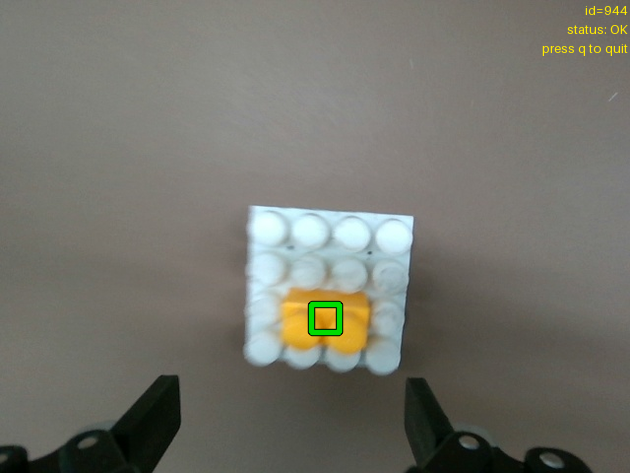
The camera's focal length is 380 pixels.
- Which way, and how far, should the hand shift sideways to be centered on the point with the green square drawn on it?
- Close to 1.5 cm right.
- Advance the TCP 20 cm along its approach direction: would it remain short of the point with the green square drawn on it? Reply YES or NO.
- NO
